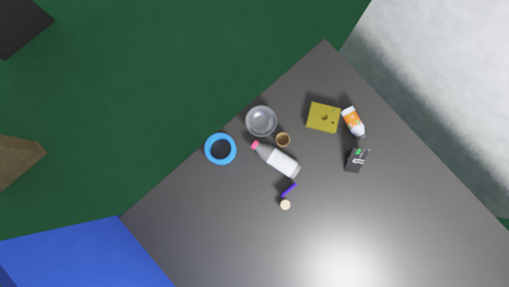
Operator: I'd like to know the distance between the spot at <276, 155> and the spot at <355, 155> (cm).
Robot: About 25.7 cm
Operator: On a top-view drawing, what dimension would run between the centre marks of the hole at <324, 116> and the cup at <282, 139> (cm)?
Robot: About 16.1 cm
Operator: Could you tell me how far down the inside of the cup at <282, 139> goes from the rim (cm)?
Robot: About 2.9 cm
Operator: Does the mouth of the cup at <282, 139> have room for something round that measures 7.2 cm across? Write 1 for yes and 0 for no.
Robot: 0
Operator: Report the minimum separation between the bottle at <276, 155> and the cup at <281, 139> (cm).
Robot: About 1.5 cm
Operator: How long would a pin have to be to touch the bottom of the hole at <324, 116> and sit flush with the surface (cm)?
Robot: About 1.0 cm
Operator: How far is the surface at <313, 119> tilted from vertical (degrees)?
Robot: About 90°
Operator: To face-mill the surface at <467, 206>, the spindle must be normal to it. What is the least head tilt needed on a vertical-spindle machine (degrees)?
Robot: About 0°
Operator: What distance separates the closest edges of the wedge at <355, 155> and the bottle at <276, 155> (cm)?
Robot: About 14.9 cm
